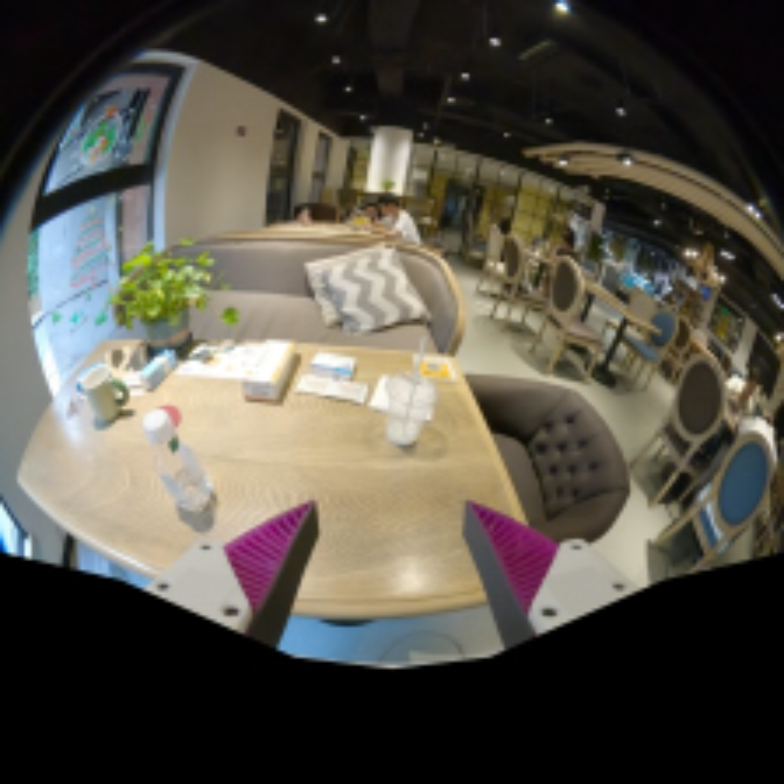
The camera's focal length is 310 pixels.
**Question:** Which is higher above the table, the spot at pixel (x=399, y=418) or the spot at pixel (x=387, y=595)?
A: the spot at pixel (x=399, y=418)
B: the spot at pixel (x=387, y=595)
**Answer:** A

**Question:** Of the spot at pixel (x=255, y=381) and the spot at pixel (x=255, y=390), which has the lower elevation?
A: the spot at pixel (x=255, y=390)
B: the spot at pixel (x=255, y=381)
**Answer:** A

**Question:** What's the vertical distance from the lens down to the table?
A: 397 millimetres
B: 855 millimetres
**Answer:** A

